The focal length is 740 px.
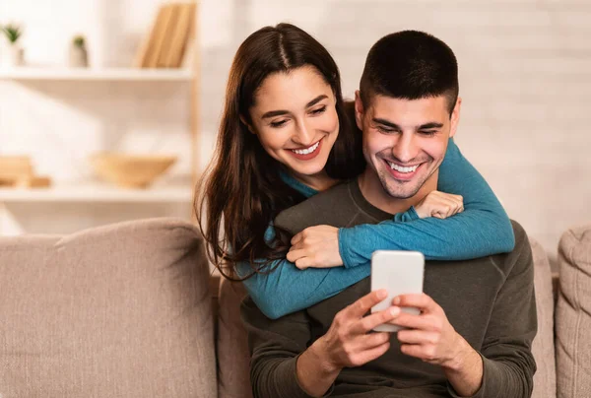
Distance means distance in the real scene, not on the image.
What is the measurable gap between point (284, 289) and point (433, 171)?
0.38m

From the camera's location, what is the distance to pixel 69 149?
3682mm

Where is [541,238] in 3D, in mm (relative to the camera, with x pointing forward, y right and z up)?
(3523, 1167, -189)

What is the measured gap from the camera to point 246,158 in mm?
1633

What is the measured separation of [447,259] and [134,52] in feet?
8.39

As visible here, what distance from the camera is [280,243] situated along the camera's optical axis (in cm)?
154

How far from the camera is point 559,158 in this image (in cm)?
350

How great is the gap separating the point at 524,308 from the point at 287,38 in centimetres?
75

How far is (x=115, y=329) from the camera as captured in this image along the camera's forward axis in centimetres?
165

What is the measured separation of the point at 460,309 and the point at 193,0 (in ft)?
7.81

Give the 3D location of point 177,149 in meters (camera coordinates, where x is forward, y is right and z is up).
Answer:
(3.64, -0.58, 0.24)

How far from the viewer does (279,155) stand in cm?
157

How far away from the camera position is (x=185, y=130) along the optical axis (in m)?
3.63

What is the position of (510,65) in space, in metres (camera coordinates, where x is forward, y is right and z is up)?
(3.43, 1.00, 0.62)

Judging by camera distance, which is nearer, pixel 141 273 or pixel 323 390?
pixel 323 390

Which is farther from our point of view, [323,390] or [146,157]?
[146,157]

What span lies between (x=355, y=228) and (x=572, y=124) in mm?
2389

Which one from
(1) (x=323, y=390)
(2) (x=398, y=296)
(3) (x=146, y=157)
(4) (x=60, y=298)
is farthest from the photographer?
(3) (x=146, y=157)

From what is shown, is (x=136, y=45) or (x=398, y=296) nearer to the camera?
(x=398, y=296)

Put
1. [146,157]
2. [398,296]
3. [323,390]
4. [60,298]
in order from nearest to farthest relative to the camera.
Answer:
[398,296] → [323,390] → [60,298] → [146,157]

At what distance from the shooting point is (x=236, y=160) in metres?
1.61

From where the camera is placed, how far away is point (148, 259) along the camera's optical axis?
1727mm

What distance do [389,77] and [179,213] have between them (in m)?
2.35
